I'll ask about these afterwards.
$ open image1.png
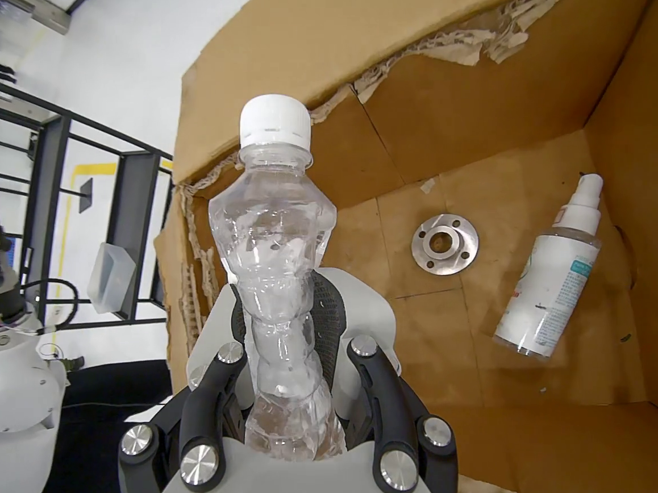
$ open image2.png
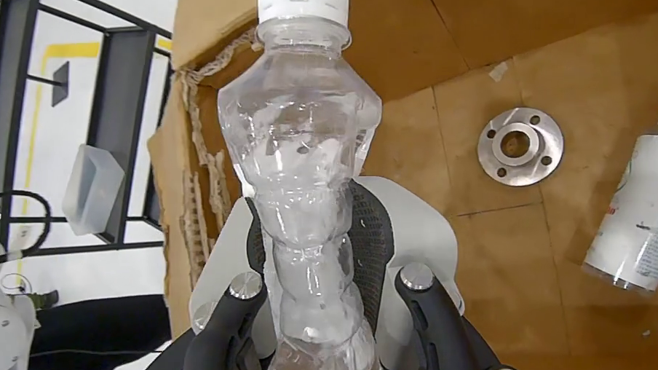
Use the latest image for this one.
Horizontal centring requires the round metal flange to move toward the left.
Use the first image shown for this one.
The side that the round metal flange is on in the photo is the right.
